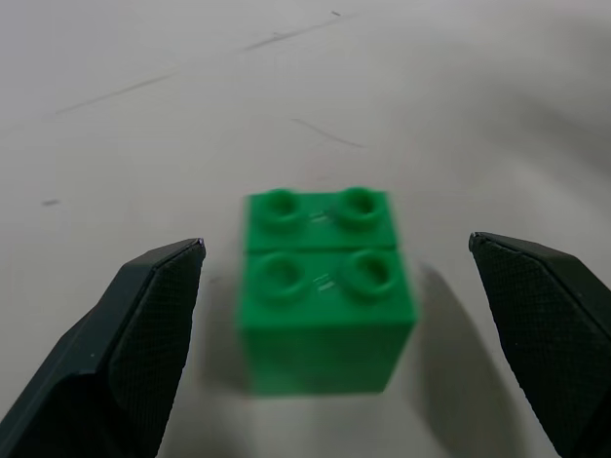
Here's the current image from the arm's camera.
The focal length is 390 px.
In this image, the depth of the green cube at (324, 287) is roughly 7.8 centimetres.
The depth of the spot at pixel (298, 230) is 8.7 centimetres.
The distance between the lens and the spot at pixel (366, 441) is 8.7 centimetres.
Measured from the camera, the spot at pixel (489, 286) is 9.1 centimetres away.
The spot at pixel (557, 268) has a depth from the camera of 7.1 centimetres.
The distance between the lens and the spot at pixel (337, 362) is 8.5 centimetres.
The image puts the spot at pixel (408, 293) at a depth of 7.8 centimetres.
